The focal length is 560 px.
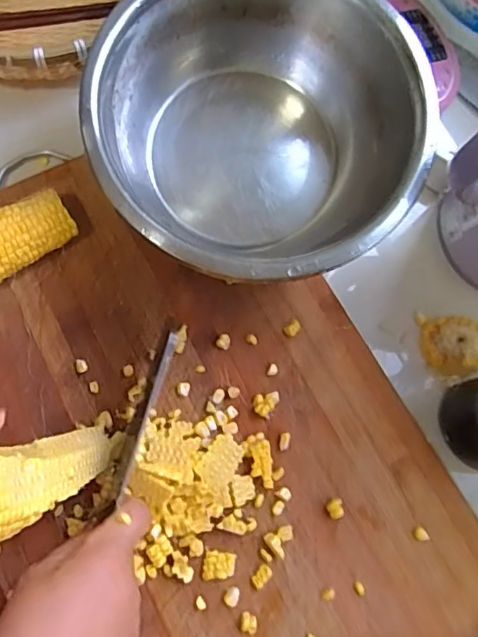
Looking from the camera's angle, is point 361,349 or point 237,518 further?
point 361,349

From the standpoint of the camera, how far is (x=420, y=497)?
0.430m

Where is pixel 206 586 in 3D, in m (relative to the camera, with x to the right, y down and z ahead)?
(-0.024, 0.175, 0.398)

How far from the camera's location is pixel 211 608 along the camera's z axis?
395 mm

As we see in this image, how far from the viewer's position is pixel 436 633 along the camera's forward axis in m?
0.415

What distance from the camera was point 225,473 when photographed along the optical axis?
398 mm

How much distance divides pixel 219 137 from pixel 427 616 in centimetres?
38.2

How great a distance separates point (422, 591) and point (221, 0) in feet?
1.480

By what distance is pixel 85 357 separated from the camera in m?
0.415

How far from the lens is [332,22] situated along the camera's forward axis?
41.3 centimetres

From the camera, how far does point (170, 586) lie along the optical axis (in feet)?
1.291

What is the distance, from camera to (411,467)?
43.5 centimetres

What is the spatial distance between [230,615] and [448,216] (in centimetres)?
34.3

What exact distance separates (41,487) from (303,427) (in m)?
0.191

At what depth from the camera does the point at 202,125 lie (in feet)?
1.506

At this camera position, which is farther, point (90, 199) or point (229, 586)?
point (90, 199)

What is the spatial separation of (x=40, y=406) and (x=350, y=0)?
0.375m

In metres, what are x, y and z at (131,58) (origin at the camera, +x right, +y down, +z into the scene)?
(-0.081, -0.197, 0.391)

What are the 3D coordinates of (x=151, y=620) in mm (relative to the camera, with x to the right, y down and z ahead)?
(-60, 196, 395)

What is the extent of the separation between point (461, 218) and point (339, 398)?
6.82 inches
